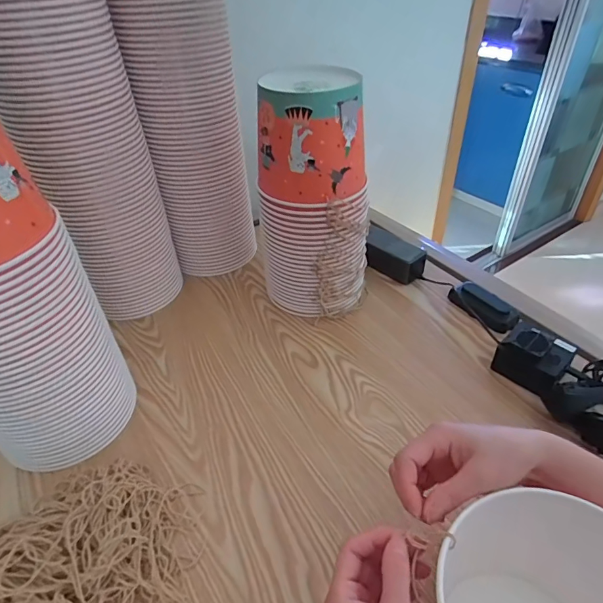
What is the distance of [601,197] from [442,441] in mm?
2660

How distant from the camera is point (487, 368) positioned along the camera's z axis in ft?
1.911

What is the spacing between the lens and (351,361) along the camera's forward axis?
1.976 ft

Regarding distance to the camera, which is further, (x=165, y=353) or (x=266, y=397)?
(x=165, y=353)

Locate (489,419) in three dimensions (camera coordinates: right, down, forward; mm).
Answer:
(234, 146, 528)

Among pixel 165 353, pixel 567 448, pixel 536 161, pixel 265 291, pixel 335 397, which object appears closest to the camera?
pixel 567 448

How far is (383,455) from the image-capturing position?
492mm

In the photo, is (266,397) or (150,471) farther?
(266,397)

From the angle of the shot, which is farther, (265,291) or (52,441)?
(265,291)

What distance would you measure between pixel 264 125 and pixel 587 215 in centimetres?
252.9

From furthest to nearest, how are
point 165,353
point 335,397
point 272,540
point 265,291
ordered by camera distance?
1. point 265,291
2. point 165,353
3. point 335,397
4. point 272,540

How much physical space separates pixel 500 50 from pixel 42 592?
2.365m

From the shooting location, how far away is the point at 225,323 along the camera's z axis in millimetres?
676

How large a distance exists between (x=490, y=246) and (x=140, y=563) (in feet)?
6.879

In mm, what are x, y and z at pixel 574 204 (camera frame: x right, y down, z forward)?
(1471, -522, 2293)

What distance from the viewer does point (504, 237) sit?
2030 millimetres

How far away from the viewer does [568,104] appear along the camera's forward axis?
1.797 meters

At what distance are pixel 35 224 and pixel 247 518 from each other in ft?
1.151

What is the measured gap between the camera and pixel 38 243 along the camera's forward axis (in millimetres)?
381

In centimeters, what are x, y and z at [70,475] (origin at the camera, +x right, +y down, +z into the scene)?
(-26.2, 19.8, 48.2)

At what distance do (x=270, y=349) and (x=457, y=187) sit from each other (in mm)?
2239

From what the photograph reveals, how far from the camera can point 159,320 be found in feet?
2.255

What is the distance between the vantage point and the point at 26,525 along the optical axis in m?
0.404
